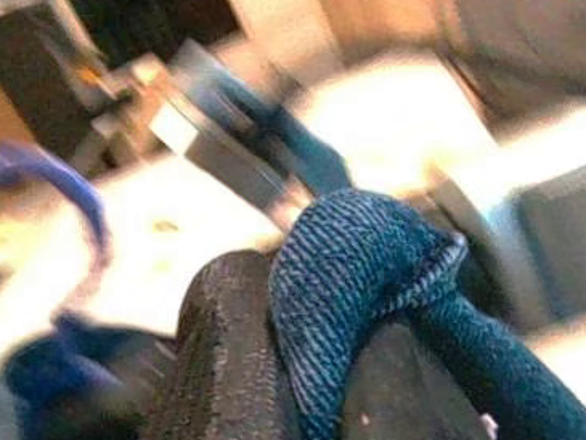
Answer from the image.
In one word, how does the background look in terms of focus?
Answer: Blurry
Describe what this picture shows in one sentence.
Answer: A piece of dark blue ribbed fabric is bunched up at a dark gripper, with a blurred, brightly lit, cluttered room behind it.
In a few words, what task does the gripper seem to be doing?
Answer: Holding or moving a fabric item
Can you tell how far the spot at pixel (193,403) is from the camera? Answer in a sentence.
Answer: The spot at pixel (193,403) sits about 6.3 centimeters away.
